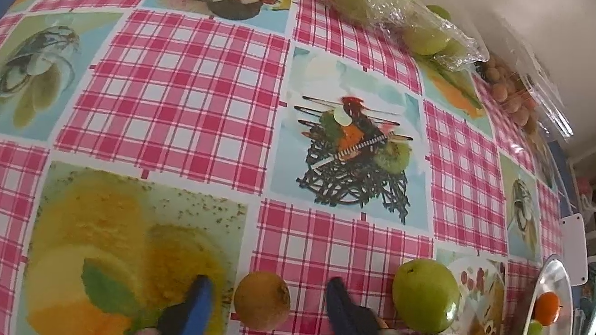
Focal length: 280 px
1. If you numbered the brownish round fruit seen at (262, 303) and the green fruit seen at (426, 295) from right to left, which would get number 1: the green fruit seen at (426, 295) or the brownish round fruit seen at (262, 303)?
The green fruit.
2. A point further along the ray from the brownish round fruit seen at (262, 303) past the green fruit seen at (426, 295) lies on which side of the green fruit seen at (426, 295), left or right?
Right.
